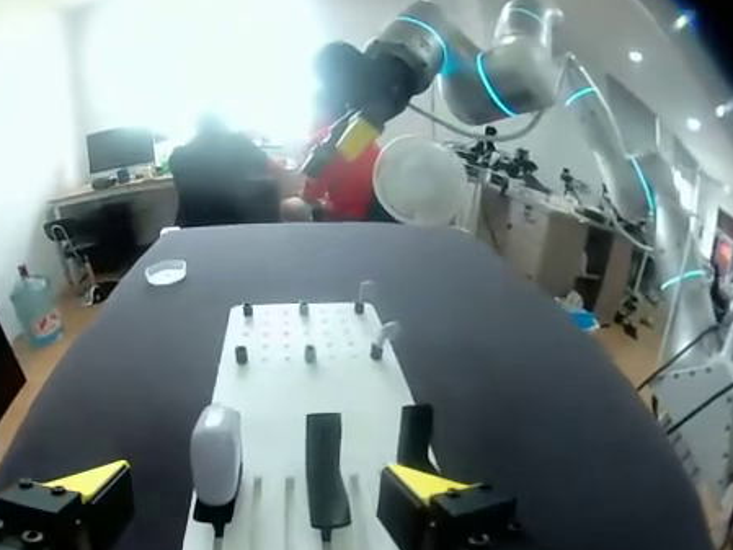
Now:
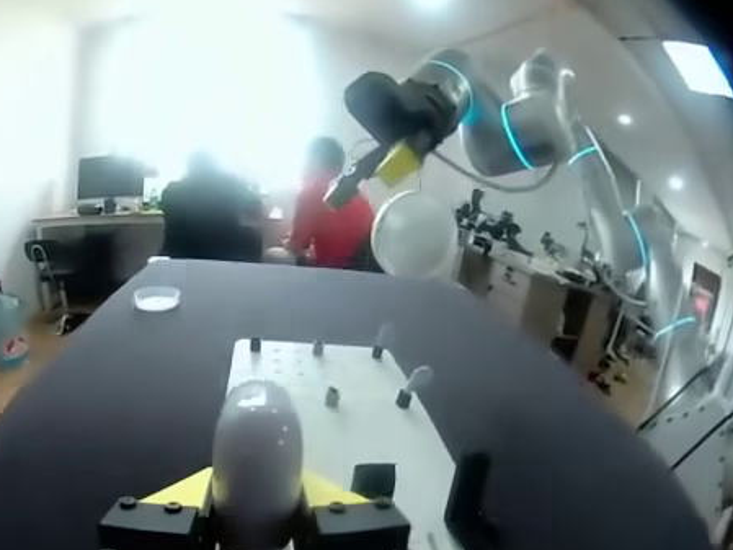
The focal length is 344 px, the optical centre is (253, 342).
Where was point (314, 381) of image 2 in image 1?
[297, 339]
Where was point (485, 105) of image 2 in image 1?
[461, 55]
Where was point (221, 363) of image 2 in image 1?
[219, 328]
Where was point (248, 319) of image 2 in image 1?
[247, 284]
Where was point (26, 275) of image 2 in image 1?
[51, 254]
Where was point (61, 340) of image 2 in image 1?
[88, 314]
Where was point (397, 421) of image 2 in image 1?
[368, 372]
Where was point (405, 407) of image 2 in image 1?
[378, 358]
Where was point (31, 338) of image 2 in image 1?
[63, 313]
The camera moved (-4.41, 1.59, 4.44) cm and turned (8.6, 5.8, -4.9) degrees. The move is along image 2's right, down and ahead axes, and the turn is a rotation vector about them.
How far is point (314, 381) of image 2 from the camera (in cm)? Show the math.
Same point in image 1: (297, 339)
Lens distortion: small
With the camera's turn undone = (297, 339) rotated by (-8.6, -5.8, 4.9) degrees = (260, 393)
Parallax in x = 260 - 314 = -54 px
Pixels from centre = 260 - 253 = 7 px
Depth = (focal length * move right - pixels from centre * move ahead) / parallax = (344 * (-4.41) - 7 * 4.44) / (-54) = (-1517.04 - 31.08) / (-54) = -1548.12 / (-54) = 28.7 cm
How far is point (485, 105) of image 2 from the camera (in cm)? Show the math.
Same point in image 1: (461, 55)
Lens distortion: too large to triangulate
Estimated depth: about 29.8 cm
